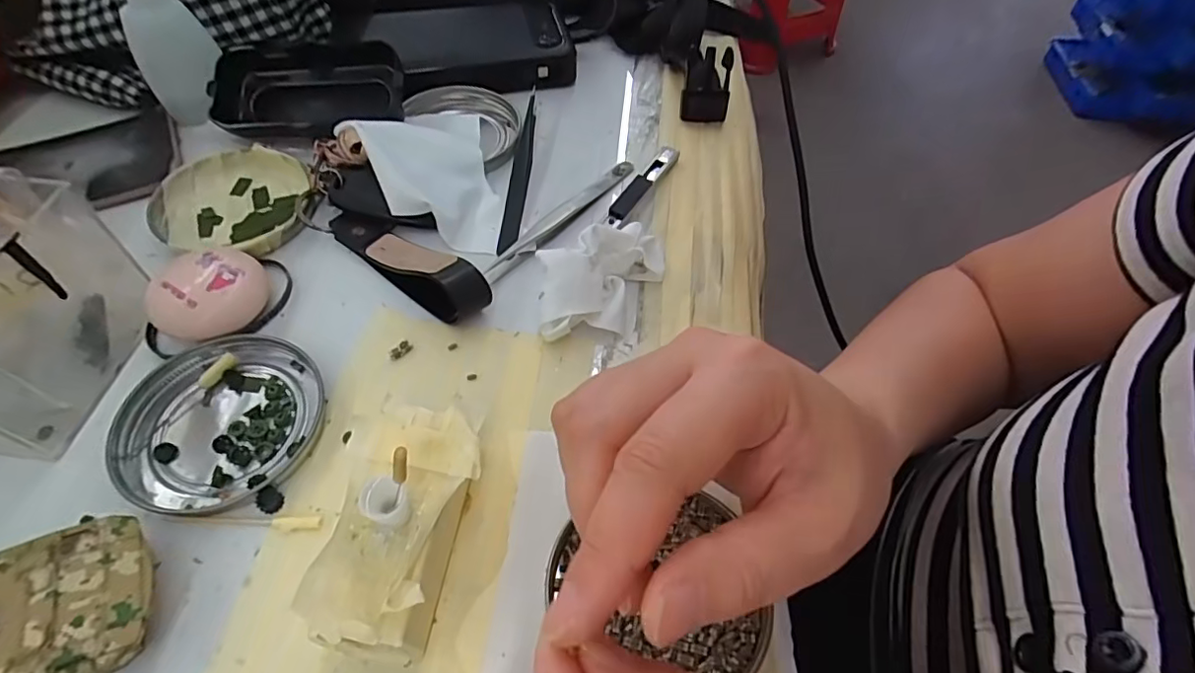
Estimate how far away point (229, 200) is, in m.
0.300
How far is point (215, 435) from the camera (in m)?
0.232
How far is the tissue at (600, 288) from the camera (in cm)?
27.6
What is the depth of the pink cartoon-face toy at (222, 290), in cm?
26.1
